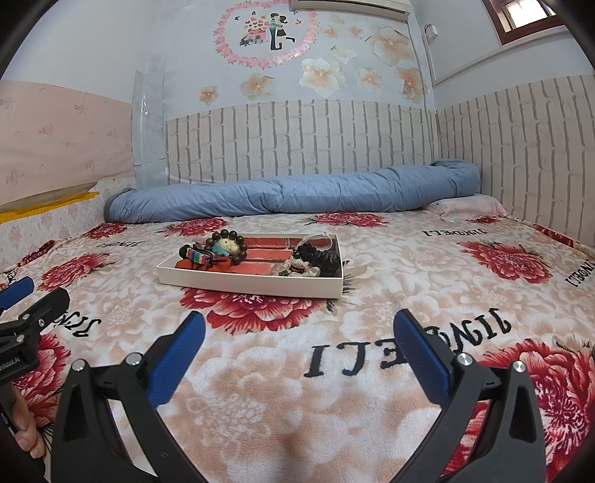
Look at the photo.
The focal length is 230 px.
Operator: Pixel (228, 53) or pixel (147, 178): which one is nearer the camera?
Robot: That would be pixel (228, 53).
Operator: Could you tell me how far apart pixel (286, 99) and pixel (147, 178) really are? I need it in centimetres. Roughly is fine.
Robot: roughly 106 cm
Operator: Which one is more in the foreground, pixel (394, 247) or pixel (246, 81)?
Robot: Pixel (394, 247) is nearer the lens.
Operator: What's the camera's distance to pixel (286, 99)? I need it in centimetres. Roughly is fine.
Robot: Roughly 119 cm.
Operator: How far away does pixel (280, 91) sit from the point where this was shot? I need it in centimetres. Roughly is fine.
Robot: Pixel (280, 91) sits about 117 cm away.
